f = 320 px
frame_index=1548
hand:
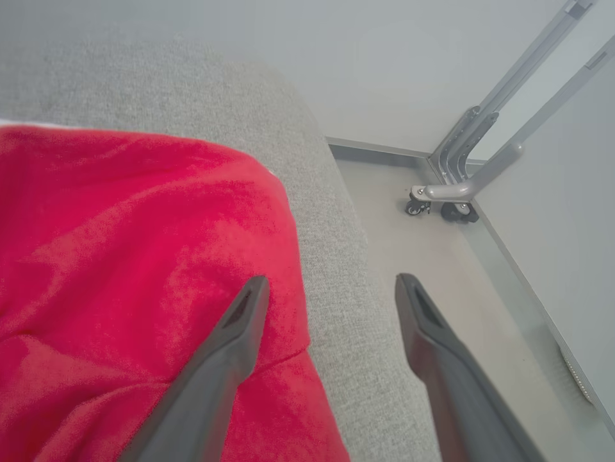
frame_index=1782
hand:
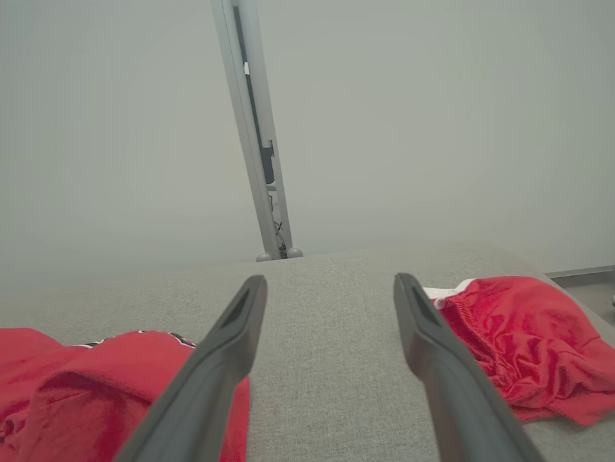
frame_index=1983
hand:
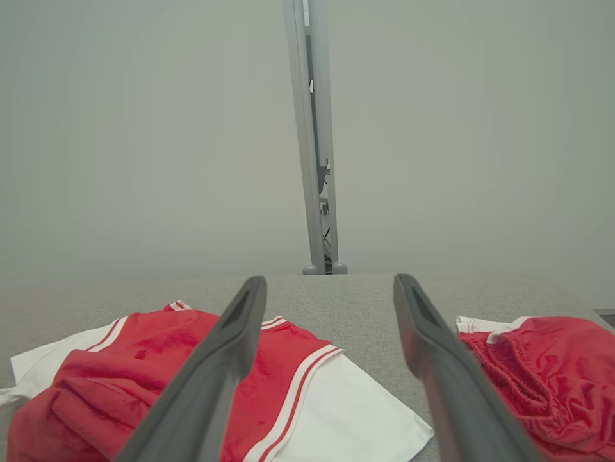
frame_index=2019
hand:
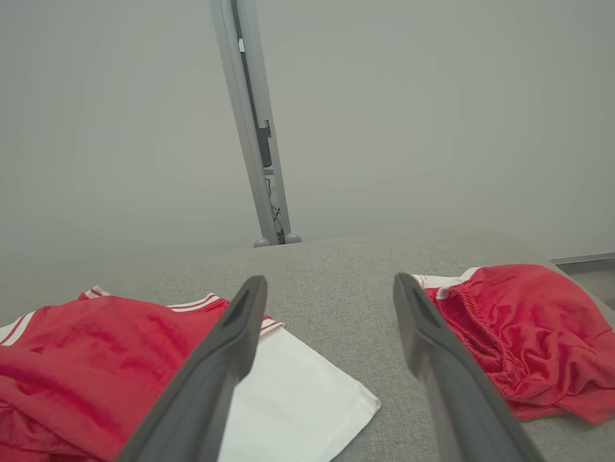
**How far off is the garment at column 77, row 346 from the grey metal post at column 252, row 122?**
About 528 millimetres

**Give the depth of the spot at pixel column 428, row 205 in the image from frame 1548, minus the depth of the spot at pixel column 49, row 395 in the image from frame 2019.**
549 millimetres

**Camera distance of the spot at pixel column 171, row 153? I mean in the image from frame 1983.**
About 742 millimetres

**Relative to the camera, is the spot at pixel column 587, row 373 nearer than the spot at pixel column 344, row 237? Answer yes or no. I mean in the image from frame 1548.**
No

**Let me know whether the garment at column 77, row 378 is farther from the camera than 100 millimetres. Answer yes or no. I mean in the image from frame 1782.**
Yes

